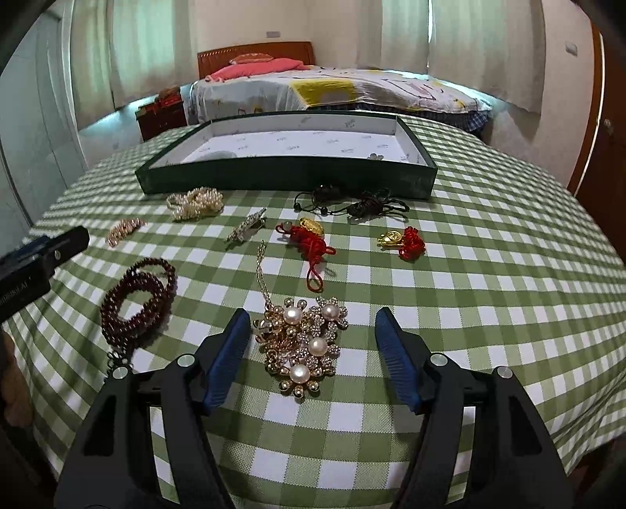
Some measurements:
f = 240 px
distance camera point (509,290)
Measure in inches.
5.2 inches
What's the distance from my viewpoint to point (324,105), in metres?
0.627 metres
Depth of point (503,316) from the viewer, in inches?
4.7 inches
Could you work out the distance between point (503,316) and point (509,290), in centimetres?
2.7 centimetres
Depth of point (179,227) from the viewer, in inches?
7.7 inches
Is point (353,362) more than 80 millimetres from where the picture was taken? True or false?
True
